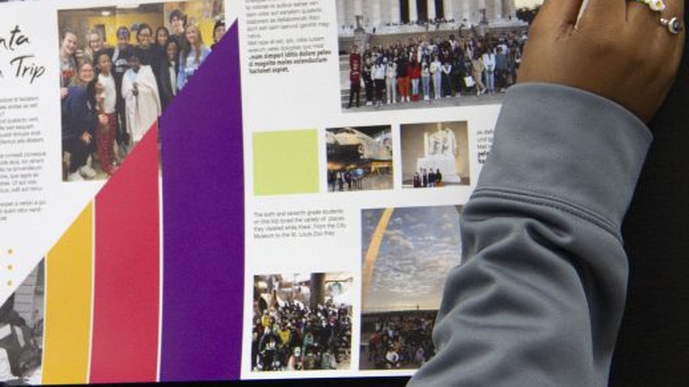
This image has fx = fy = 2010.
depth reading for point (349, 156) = 1.24 metres
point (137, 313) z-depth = 1.26 metres
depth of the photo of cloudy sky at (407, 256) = 1.23 metres
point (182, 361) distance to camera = 1.26 metres
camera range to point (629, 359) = 1.20 metres
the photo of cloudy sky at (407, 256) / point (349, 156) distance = 0.07 metres
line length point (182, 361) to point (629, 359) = 0.27 metres
